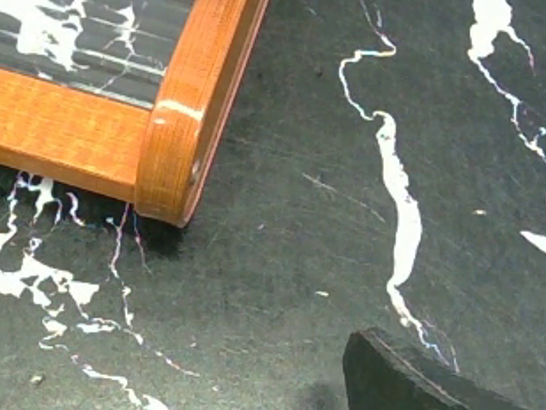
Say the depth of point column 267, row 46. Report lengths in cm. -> 21.6
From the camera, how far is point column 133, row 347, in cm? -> 17.2
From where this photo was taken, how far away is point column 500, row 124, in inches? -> 8.4
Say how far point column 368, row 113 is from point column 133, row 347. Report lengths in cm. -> 8.8
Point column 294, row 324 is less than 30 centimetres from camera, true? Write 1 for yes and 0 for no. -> 1
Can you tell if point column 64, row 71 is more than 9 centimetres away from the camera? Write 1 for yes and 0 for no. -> 1
